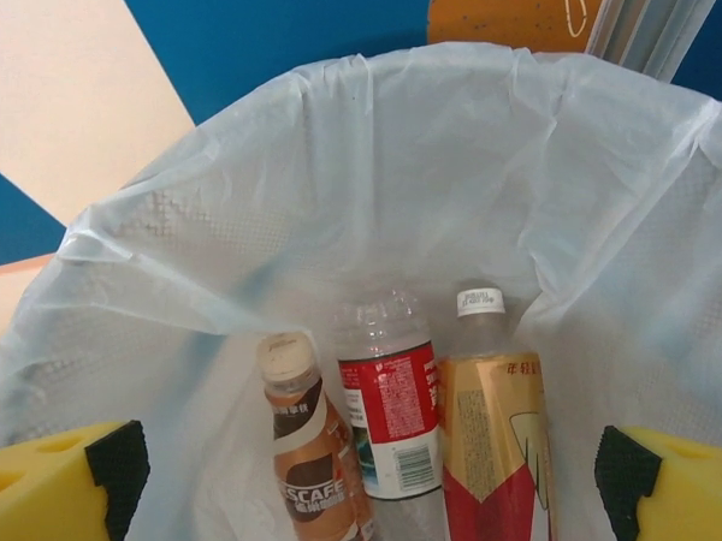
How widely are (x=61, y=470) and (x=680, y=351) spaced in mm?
215

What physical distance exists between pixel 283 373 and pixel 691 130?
224 millimetres

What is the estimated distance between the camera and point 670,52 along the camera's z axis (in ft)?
0.882

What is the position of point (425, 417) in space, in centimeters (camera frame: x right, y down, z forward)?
(3.9, 8.9, 28.4)

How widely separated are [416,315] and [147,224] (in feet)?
0.593

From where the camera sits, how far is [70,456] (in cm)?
7.4

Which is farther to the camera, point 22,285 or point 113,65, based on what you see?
point 22,285

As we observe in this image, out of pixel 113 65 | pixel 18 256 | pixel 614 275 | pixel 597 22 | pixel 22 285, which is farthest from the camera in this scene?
pixel 22 285

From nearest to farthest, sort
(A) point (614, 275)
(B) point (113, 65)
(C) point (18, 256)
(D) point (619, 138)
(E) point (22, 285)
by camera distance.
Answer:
(D) point (619, 138)
(A) point (614, 275)
(B) point (113, 65)
(C) point (18, 256)
(E) point (22, 285)

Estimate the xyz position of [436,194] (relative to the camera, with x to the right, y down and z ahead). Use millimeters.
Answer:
(38, -39, 241)

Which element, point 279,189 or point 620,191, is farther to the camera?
point 279,189

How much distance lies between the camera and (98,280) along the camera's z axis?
0.168 meters

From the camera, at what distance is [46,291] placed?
15.7 centimetres

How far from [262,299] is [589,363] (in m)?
0.180

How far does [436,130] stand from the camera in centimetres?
21.1

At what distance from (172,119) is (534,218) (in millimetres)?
212

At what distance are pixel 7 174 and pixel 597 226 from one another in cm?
33.2

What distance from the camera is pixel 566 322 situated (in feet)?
0.845

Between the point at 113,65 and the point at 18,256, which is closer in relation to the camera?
the point at 113,65

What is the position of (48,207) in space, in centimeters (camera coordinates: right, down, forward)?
(-21.1, -4.3, 31.9)

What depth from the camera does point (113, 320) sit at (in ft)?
0.567

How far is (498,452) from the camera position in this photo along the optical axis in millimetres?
256

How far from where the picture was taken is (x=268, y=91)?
192mm
